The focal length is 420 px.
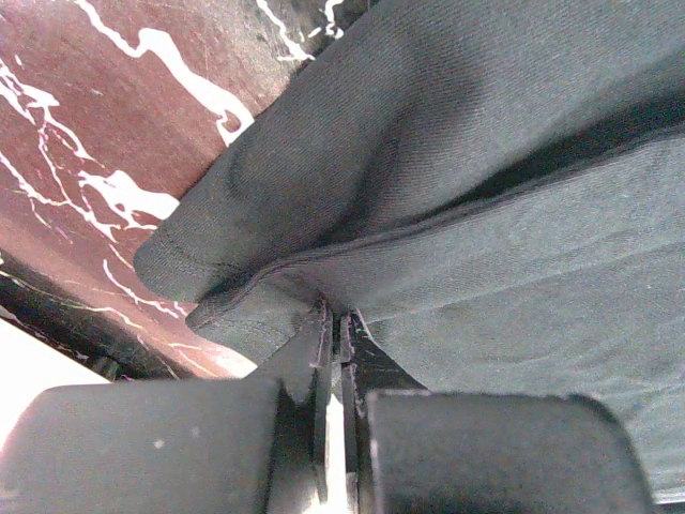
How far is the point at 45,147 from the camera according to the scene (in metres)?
0.14

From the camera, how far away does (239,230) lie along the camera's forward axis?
13.7 cm

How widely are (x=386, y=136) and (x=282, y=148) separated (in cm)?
3.0

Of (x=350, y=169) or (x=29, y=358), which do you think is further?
(x=29, y=358)

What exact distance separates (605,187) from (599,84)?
2.7cm

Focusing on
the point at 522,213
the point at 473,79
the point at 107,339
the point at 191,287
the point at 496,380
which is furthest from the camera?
the point at 107,339

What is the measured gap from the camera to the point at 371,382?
79 mm

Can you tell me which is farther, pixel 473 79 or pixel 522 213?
pixel 522 213

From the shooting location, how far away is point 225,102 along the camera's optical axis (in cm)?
12.1

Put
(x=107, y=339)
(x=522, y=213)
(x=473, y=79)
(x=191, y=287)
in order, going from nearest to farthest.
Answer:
1. (x=473, y=79)
2. (x=522, y=213)
3. (x=191, y=287)
4. (x=107, y=339)

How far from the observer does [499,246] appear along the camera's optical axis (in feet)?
0.42

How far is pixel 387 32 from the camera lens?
0.10 metres

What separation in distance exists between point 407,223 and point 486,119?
3.7 cm

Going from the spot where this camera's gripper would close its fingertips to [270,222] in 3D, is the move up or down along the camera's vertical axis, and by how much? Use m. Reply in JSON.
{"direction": "up", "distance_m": 0.032}

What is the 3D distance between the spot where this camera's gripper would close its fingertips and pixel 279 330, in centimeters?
3.0

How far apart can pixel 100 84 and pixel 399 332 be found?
134 mm

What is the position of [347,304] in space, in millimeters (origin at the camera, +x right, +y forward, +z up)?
(1, 145, -15)

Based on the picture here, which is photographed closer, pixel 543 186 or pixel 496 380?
pixel 543 186

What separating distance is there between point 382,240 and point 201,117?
6.6cm

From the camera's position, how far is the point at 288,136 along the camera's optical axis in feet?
0.38

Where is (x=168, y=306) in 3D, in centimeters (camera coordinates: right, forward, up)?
(-8.0, 19.0, -2.1)

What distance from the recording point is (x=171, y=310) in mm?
191

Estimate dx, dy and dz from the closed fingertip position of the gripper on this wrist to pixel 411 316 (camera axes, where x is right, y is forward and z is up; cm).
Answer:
(2.8, 1.4, -0.2)

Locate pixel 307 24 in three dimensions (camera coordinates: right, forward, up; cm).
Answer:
(-0.9, 10.4, 5.9)

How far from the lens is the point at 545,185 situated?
11.2cm

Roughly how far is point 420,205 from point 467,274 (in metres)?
0.03

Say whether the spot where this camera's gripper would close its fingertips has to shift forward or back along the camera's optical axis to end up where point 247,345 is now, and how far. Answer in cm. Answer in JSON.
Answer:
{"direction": "forward", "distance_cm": 2.7}
